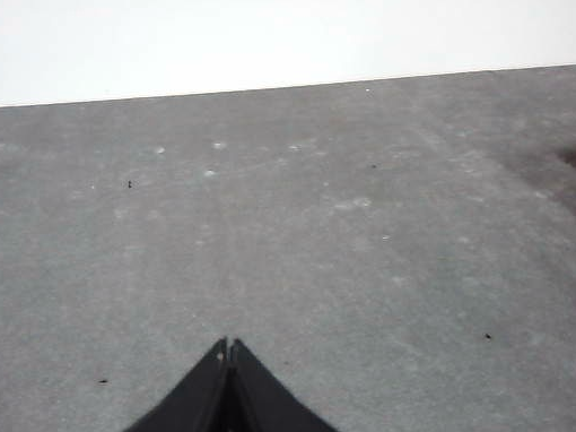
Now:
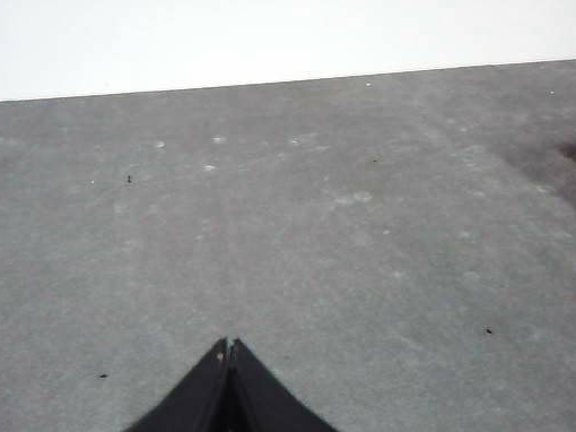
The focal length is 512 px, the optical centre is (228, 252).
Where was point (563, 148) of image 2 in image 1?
[561, 154]
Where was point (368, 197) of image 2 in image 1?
[367, 202]
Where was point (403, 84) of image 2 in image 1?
[402, 89]
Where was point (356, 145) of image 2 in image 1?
[355, 150]
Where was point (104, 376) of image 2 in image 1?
[104, 381]
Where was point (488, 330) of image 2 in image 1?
[487, 336]
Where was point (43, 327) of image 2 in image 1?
[43, 332]
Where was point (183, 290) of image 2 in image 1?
[183, 295]
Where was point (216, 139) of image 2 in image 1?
[216, 145]
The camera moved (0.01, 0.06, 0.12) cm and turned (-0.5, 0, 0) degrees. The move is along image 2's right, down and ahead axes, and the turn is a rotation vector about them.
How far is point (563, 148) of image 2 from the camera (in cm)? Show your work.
In image 1: (561, 154)
Lens distortion: small
Corrected for the turn = (561, 154) rotated by (0.5, 0, 0) degrees = (562, 149)
Parallax in x = 562 - 563 = -1 px, too small to triangulate
Estimated depth ~ 48.9 cm
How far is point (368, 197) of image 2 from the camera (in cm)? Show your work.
In image 1: (367, 202)
Lens distortion: small
Corrected for the turn = (367, 202) rotated by (0.5, 0, 0) degrees = (367, 197)
Parallax in x = 367 - 368 = -1 px, too small to triangulate
Estimated depth ~ 42.8 cm
